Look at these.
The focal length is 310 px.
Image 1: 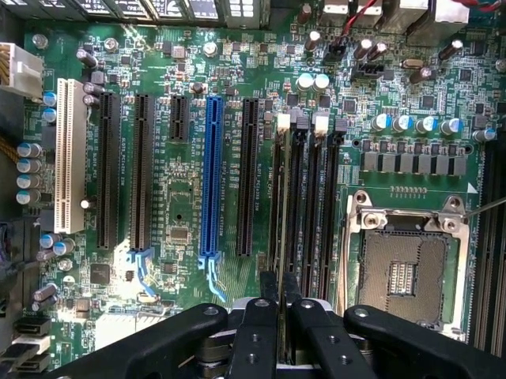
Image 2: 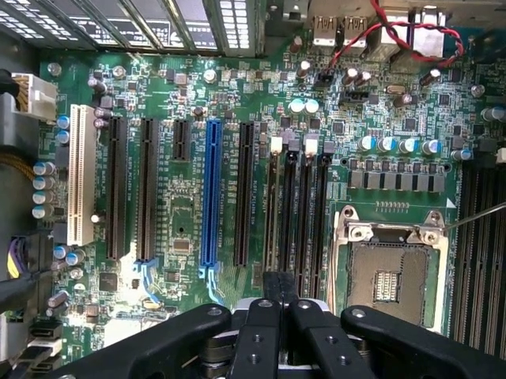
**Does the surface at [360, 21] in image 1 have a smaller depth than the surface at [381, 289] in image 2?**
yes

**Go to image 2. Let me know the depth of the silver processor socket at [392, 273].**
about 20.0 centimeters

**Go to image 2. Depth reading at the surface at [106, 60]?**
about 19.5 centimeters

